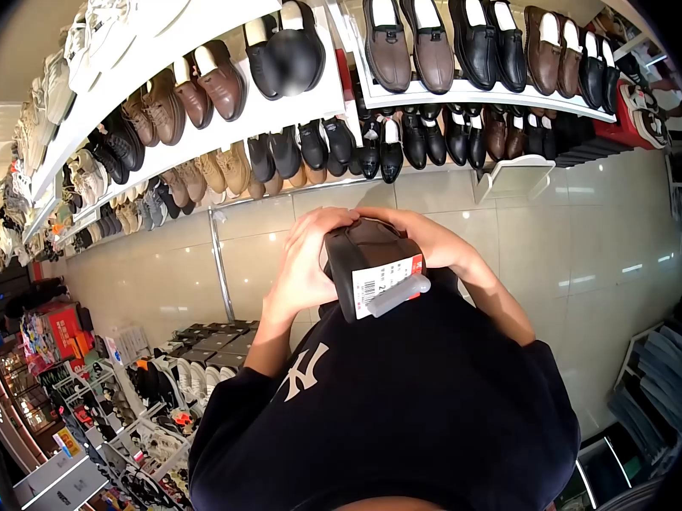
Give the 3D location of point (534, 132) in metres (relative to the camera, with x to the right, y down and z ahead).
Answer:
(0.923, -0.587, 0.876)

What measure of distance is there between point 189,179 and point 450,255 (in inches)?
45.67

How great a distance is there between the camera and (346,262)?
0.217 meters

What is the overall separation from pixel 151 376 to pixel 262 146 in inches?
54.52

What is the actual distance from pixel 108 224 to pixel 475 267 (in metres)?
2.376

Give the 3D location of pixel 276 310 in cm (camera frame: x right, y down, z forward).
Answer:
(-8.5, 7.1, 33.0)

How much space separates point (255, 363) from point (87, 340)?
4827 millimetres

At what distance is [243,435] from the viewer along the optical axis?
0.707ft

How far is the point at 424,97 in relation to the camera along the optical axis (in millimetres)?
546

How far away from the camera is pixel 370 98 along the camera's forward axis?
0.555m

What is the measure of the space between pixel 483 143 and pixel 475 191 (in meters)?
0.403

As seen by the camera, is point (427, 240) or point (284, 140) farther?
point (284, 140)

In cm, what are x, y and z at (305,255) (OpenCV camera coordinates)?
(-3.9, 0.0, 28.9)

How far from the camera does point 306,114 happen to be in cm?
89.3

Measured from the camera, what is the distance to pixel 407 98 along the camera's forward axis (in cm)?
55.1

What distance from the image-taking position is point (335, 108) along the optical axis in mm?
578

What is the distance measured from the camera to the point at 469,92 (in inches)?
20.22

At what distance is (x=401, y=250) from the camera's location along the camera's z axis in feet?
0.781

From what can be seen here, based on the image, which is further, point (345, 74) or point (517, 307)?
point (345, 74)

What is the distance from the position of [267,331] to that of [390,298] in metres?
0.198
